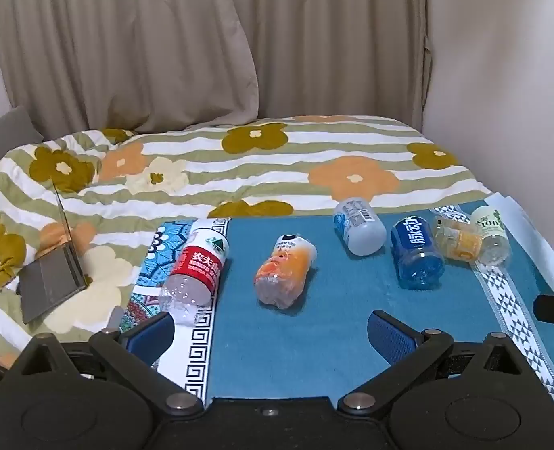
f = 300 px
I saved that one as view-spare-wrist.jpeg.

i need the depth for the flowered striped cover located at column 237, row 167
Around 103 centimeters.

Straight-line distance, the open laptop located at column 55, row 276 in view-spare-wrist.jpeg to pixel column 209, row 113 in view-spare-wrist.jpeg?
Around 101 centimeters.

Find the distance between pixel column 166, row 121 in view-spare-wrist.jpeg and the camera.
Around 140 centimeters.

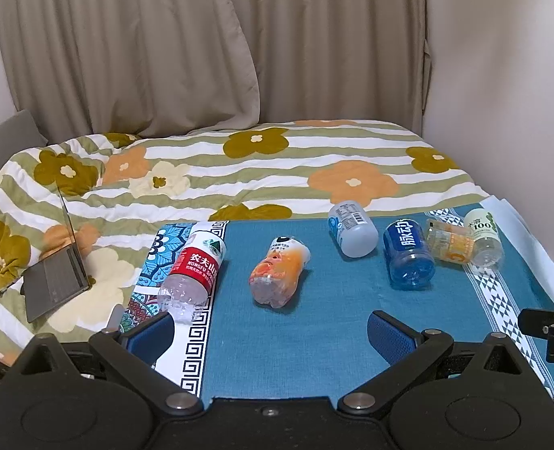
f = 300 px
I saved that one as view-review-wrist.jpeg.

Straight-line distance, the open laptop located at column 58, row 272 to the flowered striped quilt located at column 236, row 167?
That's roughly 70 centimeters.

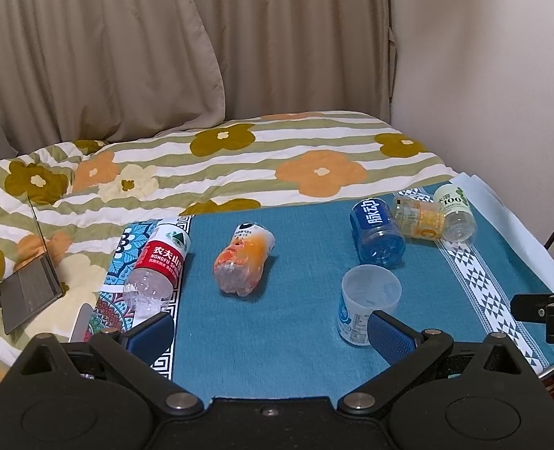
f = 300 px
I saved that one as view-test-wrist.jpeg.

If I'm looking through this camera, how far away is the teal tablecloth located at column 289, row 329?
Somewhere near 34 centimeters.

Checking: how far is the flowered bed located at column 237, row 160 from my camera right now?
Approximately 104 centimeters.

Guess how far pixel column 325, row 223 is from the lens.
48 centimeters, roughly.

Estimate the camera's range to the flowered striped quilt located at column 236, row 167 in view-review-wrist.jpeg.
Maybe 108 centimeters.

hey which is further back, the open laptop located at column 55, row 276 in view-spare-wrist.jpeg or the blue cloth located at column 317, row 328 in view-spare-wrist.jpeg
That would be the open laptop.

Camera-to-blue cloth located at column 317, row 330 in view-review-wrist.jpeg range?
It's 36 centimeters away.

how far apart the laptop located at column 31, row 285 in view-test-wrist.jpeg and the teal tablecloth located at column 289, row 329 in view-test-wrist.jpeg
Best guess: 77 centimeters.

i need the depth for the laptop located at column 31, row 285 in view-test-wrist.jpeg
About 63 centimeters.

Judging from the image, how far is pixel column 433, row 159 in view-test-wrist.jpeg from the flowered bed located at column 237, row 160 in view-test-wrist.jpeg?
approx 68 centimeters

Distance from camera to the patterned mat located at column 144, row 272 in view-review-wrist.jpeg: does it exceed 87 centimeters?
nope

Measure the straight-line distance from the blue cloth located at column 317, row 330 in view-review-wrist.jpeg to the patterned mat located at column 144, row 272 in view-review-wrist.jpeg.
roughly 28 centimeters

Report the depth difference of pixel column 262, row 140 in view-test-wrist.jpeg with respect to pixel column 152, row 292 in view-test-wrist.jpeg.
76 centimeters more distance.

